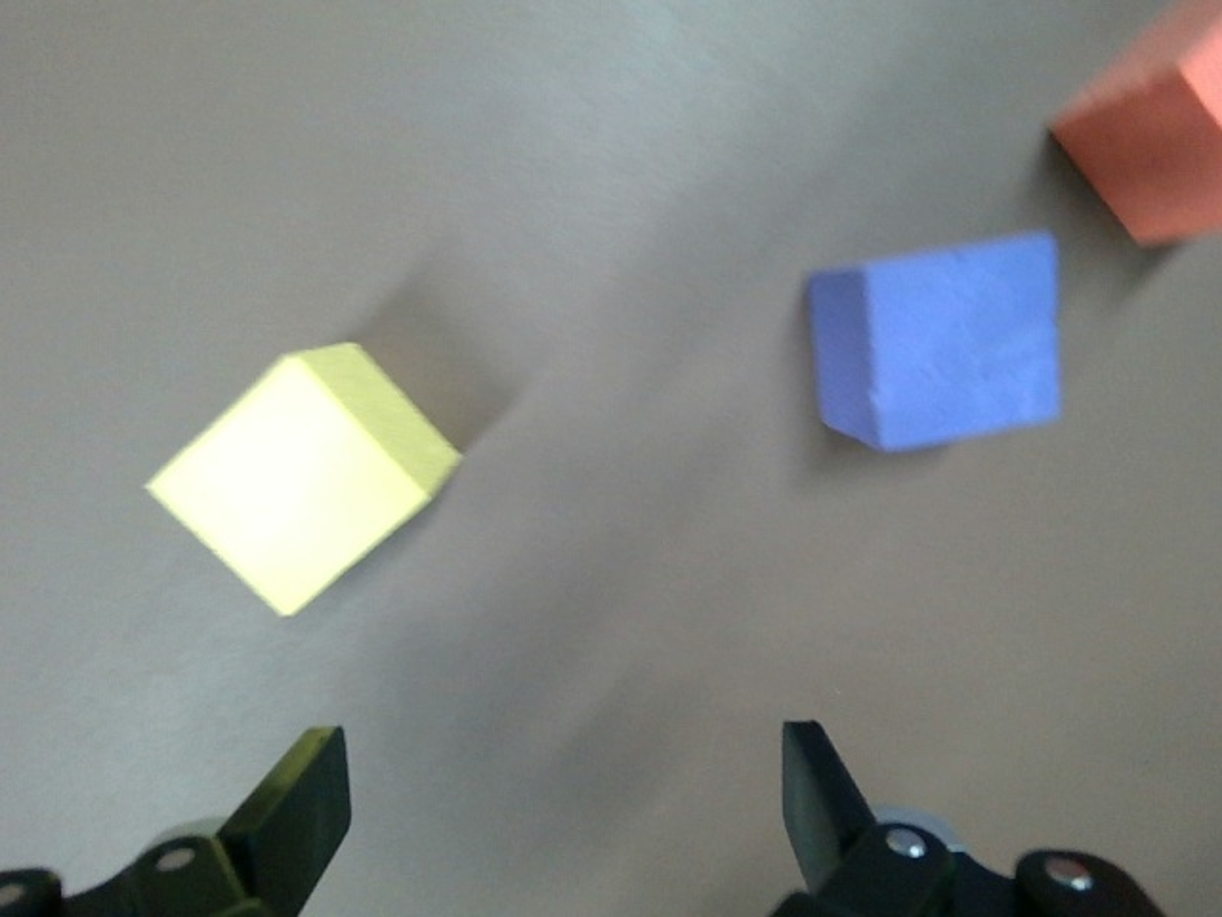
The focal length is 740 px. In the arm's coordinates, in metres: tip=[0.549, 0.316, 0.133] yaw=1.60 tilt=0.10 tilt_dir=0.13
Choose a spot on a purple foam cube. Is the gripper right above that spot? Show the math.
Purple foam cube: at (940, 342)
Spot straight below the gripper: (581, 536)
Gap right in the image ~ 0.115 m
Gap up in the image ~ 0.079 m
Image right, in the arm's axes = (cos(yaw), sin(yaw)) = (cos(1.60), sin(1.60)) = (-0.029, 1.000)
Image up, in the arm's axes = (-sin(yaw), cos(yaw)) = (-1.000, -0.029)
Move = gap right * image right + gap up * image up = 0.115 * (-0.029, 1.000) + 0.079 * (-1.000, -0.029) = (-0.082, 0.113) m
Goal = tip + move = (0.549, 0.316) + (-0.082, 0.113) = (0.467, 0.429) m
Distance to move = sqrt((-0.082)**2 + 0.113**2) = 0.140 m
Lined up (within 0.02 m)? 0.140 >= 0.02, so no
